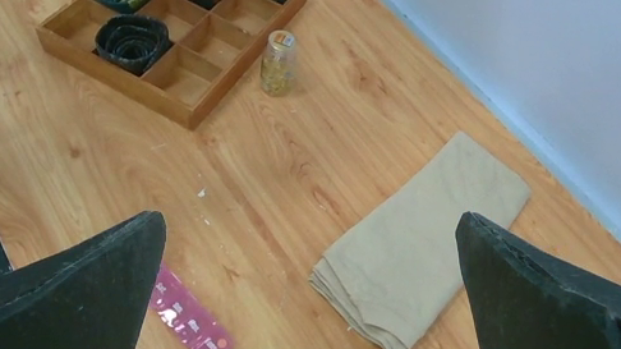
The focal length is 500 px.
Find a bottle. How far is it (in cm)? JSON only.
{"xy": [279, 62], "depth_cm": 70.8}
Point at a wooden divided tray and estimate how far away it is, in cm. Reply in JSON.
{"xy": [220, 41], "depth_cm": 79.4}
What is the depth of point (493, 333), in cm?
12.0
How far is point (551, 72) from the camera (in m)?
0.74
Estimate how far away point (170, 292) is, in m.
0.55
